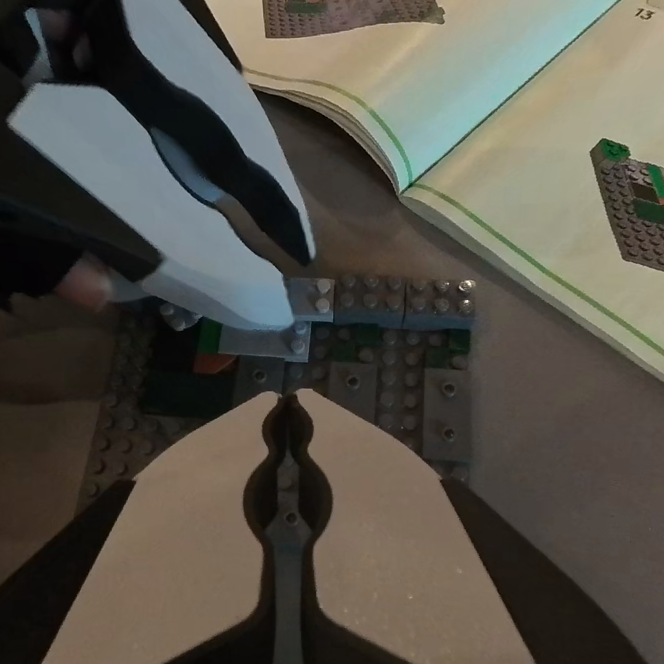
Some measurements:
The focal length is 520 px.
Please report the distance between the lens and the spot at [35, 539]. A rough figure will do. 16 centimeters
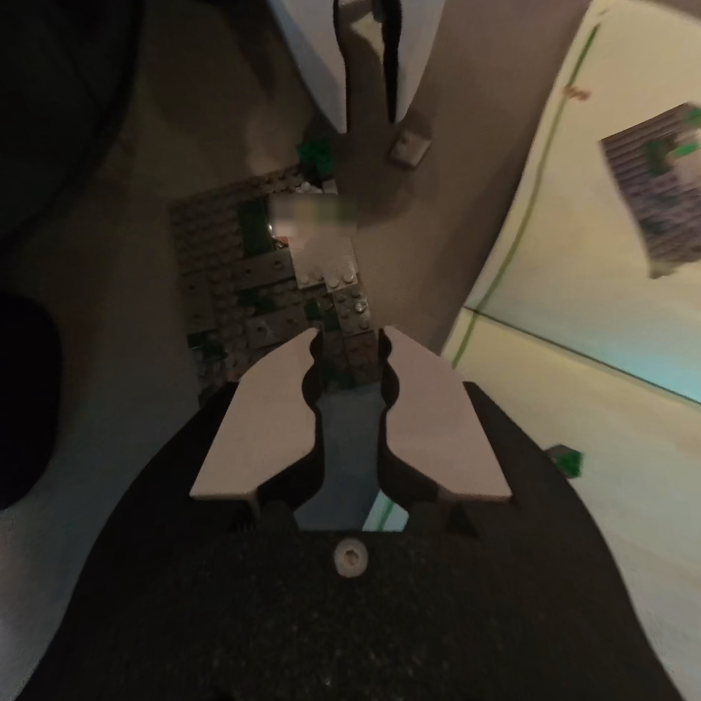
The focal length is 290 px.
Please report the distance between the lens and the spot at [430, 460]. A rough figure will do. 7 centimeters
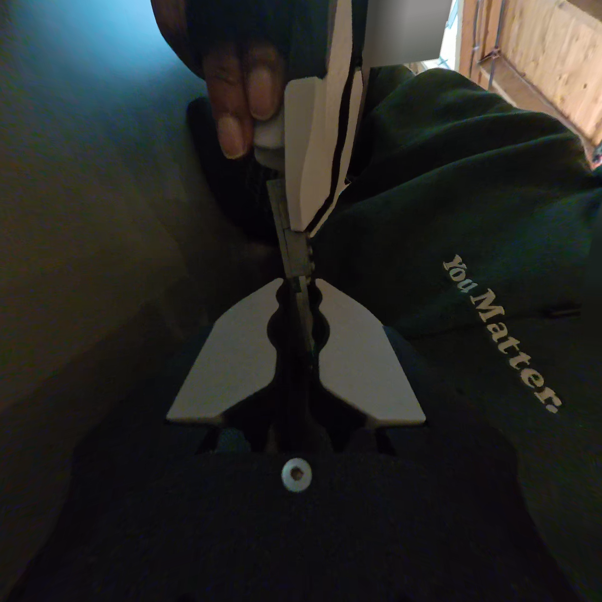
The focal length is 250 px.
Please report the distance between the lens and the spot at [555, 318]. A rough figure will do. 19 centimeters
